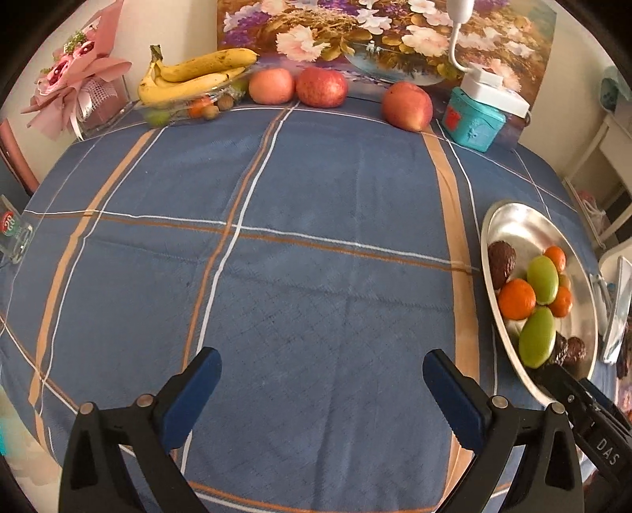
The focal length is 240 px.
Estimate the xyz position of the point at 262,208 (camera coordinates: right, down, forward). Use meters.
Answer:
(-0.051, -0.061, 0.208)

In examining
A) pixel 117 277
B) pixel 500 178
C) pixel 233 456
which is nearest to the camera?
pixel 233 456

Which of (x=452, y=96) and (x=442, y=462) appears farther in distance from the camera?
(x=452, y=96)

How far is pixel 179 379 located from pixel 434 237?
0.720 ft

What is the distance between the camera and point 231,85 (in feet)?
0.831

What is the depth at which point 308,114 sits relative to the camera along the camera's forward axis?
283 mm

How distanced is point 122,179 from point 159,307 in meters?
0.215

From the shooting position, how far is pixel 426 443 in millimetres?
131

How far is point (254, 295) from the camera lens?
0.569ft

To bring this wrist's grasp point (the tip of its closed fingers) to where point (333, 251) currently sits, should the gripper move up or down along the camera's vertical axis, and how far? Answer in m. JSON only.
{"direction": "up", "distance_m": 0.056}

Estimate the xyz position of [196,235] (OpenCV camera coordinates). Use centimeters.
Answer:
(-10.9, -3.7, 19.2)

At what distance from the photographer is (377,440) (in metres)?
0.133

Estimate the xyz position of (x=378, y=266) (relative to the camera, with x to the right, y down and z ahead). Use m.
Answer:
(0.047, -0.009, 0.190)

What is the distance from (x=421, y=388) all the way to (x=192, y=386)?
0.485 ft

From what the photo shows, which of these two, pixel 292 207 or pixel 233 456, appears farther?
pixel 292 207

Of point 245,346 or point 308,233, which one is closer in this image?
point 245,346

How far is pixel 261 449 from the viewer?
0.126 meters

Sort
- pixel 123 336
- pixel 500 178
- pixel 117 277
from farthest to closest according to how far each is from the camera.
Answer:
pixel 500 178 > pixel 117 277 > pixel 123 336

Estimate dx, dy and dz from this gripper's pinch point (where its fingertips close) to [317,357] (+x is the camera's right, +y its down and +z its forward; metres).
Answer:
(-0.001, 0.019, 0.027)

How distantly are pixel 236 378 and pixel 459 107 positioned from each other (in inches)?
17.11

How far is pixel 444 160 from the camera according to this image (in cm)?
25.5

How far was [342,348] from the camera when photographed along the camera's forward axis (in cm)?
16.1

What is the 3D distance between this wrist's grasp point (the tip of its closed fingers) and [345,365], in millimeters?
40

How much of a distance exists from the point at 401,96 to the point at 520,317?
0.298 metres

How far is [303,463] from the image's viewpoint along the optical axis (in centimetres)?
12.4

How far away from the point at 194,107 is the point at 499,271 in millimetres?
420

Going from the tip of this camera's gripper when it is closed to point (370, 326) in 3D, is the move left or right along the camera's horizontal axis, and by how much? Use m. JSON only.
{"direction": "right", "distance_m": 0.037}
